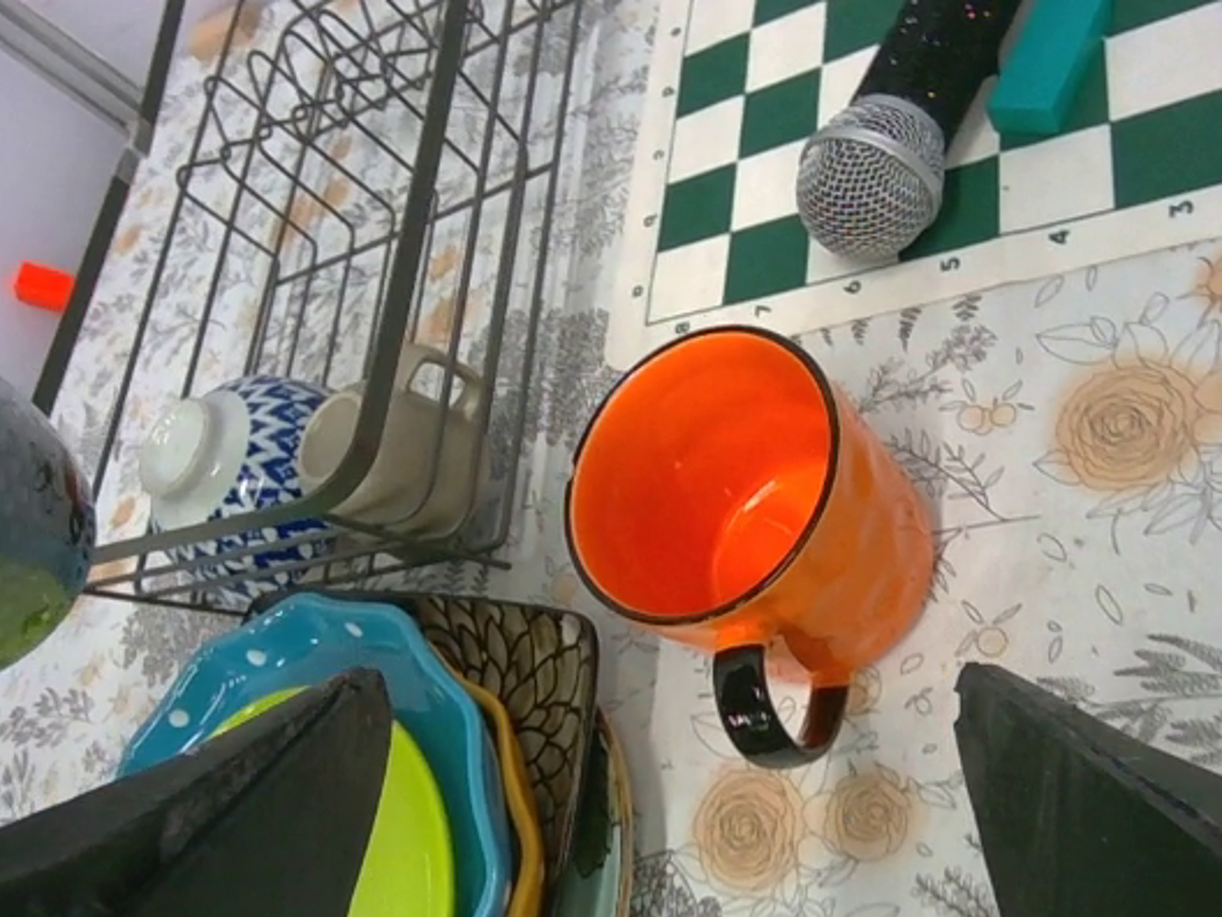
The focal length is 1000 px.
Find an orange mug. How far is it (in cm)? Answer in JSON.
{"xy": [744, 510], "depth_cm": 35.6}
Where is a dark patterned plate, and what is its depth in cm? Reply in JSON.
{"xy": [519, 647], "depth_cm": 36.1}
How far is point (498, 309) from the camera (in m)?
0.437
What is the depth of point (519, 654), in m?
0.362
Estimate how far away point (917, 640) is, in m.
0.316
